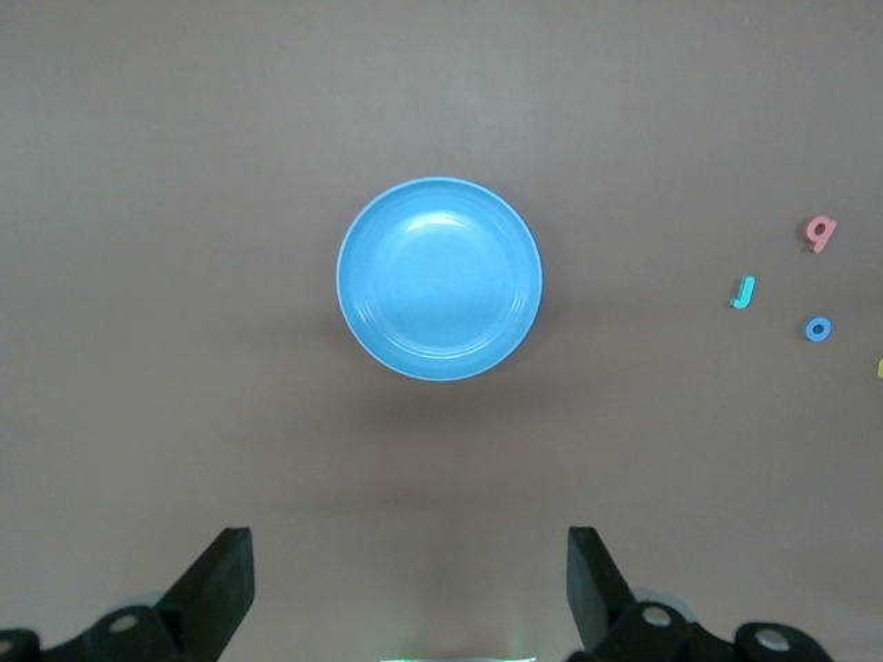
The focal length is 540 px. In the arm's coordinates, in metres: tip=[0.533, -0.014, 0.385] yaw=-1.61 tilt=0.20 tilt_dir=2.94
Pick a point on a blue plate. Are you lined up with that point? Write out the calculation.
Blue plate: at (439, 272)
Going straight down, the gripper lands at: (446, 291)
Error right in the picture ~ -0.007 m
Error up in the picture ~ 0.019 m
Picture right, in the arm's axes = (cos(yaw), sin(yaw)) = (cos(-1.61), sin(-1.61)) = (-0.039, -0.999)
Picture up, in the arm's axes = (-sin(yaw), cos(yaw)) = (0.999, -0.039)
Move = error right * picture right + error up * picture up = -0.007 * (-0.039, -0.999) + 0.019 * (0.999, -0.039) = (0.019, 0.006) m
New position = tip + move = (0.533, -0.014) + (0.019, 0.006) = (0.552, -0.008) m
Length of the move = sqrt(0.019**2 + 0.006**2) = 0.01992 m
Lined up (within 0.02 m)? 0.01992 < 0.02, so yes
